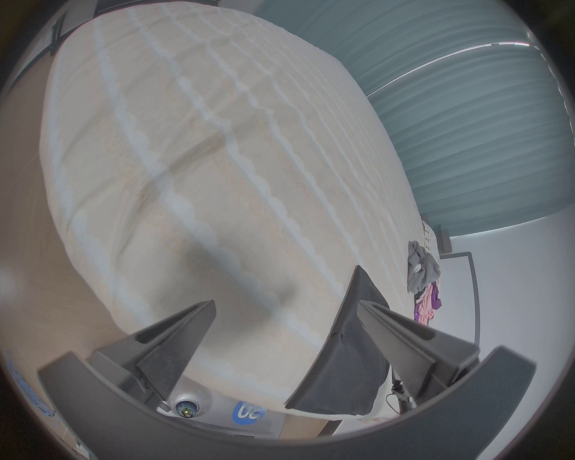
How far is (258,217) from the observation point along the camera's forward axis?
0.153 meters

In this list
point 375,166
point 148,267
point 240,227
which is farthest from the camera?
point 375,166

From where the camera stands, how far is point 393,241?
0.405m

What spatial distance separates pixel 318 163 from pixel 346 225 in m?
0.109

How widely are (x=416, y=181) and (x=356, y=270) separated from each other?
5.264 ft

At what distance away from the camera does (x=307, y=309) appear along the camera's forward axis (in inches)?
6.68

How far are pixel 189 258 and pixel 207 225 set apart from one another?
0.099ft

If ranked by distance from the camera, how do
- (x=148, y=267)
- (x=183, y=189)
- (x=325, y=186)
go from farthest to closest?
(x=325, y=186), (x=183, y=189), (x=148, y=267)

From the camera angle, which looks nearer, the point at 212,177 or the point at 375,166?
the point at 212,177

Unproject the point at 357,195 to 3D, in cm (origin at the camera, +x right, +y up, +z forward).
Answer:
(14.1, 7.0, 29.3)

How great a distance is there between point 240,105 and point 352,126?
1.200ft

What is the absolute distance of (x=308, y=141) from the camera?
0.227 meters

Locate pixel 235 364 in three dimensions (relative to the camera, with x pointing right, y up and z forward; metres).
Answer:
(-0.047, -0.122, 0.110)

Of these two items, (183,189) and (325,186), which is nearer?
(183,189)

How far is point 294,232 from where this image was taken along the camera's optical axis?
0.178m

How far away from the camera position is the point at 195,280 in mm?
108

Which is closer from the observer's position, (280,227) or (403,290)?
(280,227)

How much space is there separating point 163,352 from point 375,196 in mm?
448

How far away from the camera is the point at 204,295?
11.0 centimetres

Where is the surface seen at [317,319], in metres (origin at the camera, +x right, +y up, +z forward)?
(0.038, -0.112, 0.176)

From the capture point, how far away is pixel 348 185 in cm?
27.8

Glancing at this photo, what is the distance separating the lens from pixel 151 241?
0.092 metres

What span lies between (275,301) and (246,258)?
0.175ft
